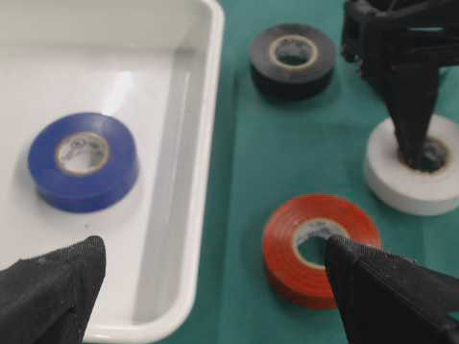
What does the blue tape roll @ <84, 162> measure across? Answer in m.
0.071 m.
